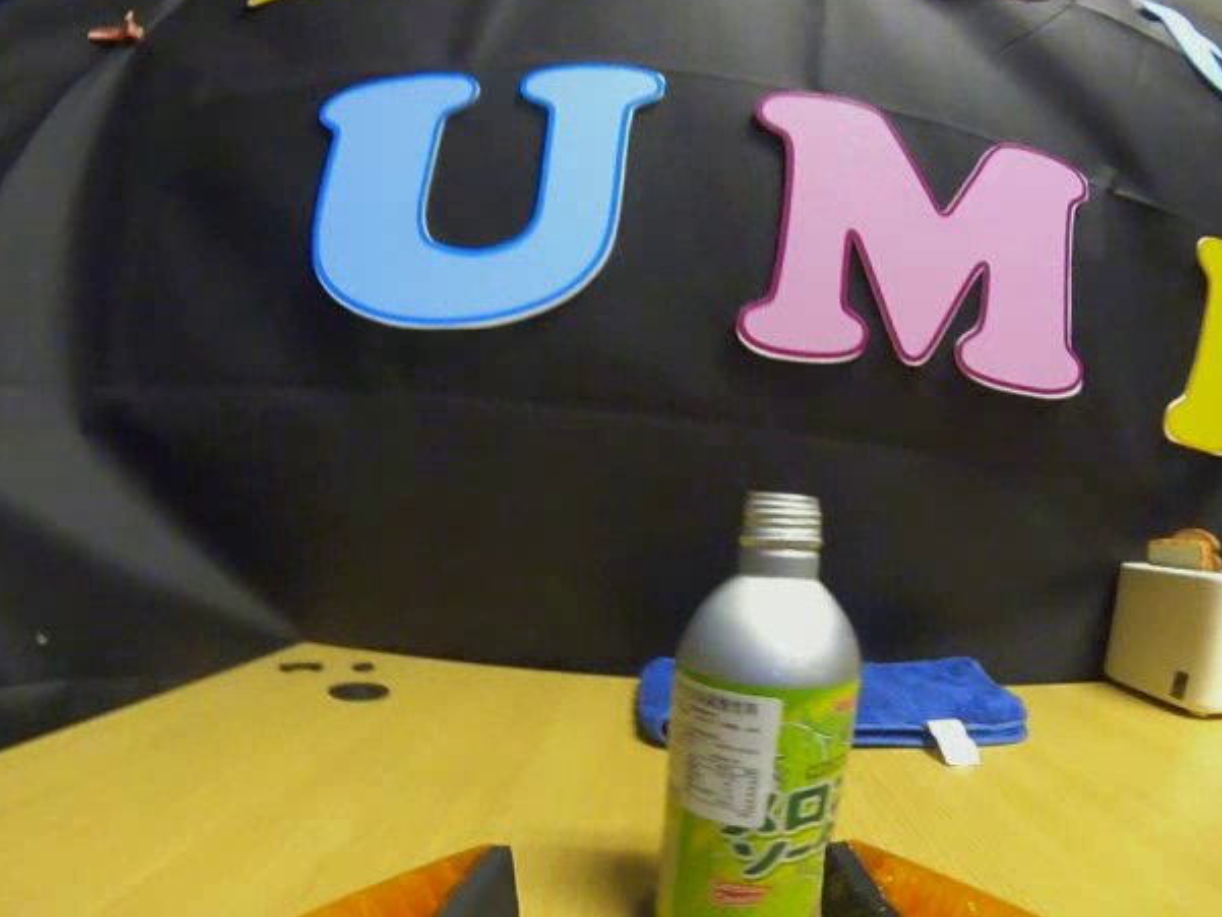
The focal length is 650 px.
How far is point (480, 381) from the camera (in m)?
0.532
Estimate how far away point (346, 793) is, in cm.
33.1
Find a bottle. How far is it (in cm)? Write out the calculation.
Position in the image: (761, 728)
Endpoints: (670, 721), (850, 741)
Span in pixels = √((850 − 670)² + (741 − 721)²) = 181 px
Actual span ≈ 5.8 cm
Depth = focal length × actual span ÷ span in pixels = 650 × 5.8 ÷ 181 = 20.8 cm
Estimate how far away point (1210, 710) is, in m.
0.480
